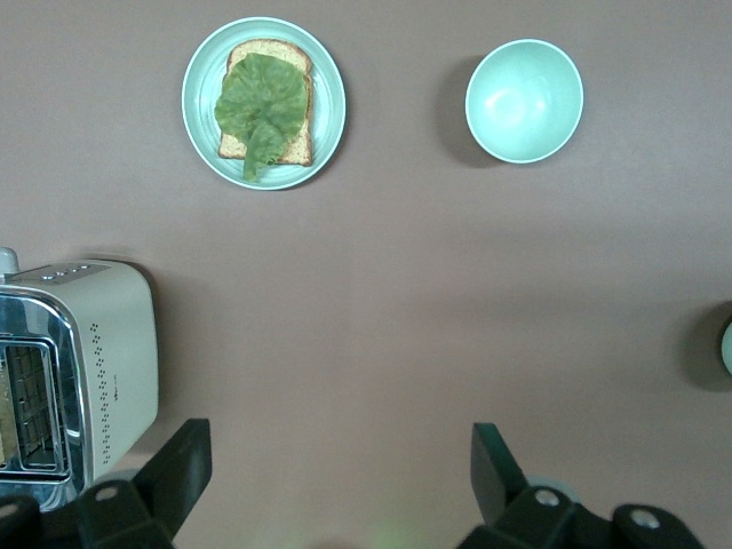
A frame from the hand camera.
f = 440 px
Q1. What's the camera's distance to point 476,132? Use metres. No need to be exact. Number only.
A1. 0.52

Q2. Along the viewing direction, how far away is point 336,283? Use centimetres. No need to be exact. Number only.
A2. 60

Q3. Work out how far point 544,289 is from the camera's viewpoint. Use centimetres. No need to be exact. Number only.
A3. 61

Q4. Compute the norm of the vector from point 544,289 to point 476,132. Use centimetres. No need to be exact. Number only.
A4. 24

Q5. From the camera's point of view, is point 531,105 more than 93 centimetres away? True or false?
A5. False.

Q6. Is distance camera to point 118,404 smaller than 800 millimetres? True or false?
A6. True.

